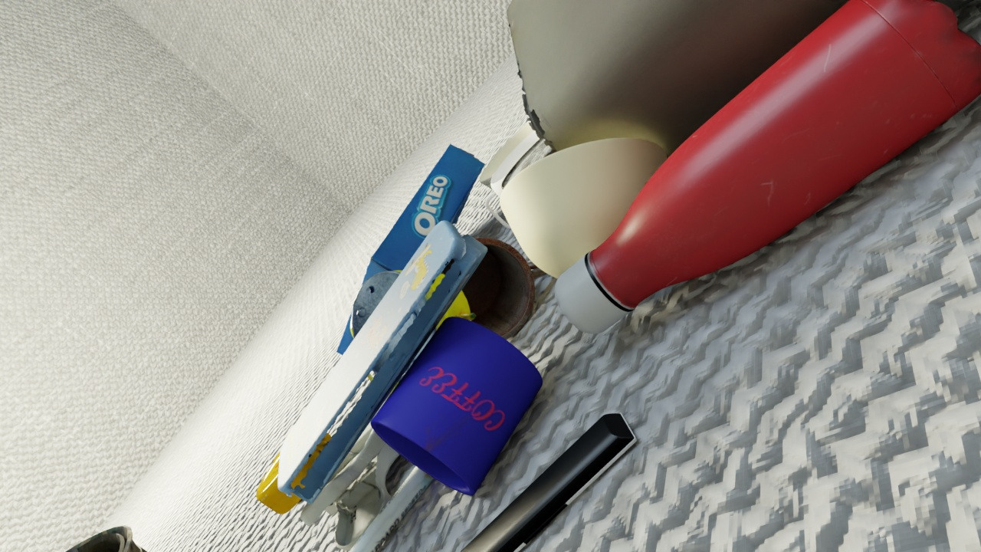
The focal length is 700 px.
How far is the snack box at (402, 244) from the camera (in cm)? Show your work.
Edge pixels: (474, 156), (337, 350)
Actual size ≈ 29.9 cm
Apparent size = √((474 - 337)² + (350 - 156)²) = 237 px
Distance from the camera = focal length · actual size / apparent size = 700 · 29.9 / 237 = 88.3 cm
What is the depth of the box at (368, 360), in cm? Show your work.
Edge pixels: (464, 235), (282, 492)
Actual size ≈ 20.7 cm
Apparent size = √((464 - 282)² + (492 - 235)²) = 315 px
Distance from the camera = focal length · actual size / apparent size = 700 · 20.7 / 315 = 46.0 cm
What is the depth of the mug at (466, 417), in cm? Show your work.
Edge pixels: (503, 338), (417, 466)
Actual size ≈ 10.4 cm
Apparent size = √((503 - 417)² + (466 - 338)²) = 154 px
Distance from the camera = focal length · actual size / apparent size = 700 · 10.4 / 154 = 47.3 cm
